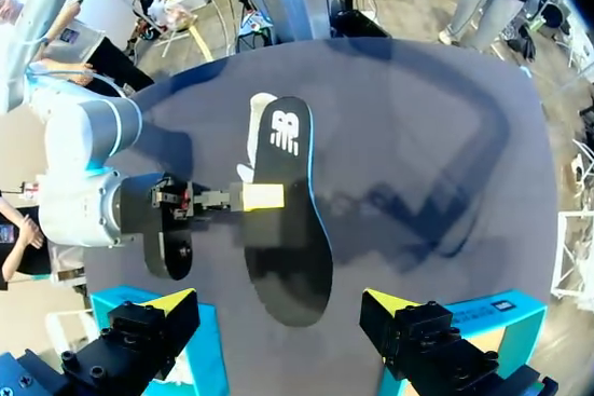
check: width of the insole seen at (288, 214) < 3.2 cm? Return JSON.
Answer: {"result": false}
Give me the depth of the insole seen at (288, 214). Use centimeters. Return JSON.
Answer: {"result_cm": 22.0}
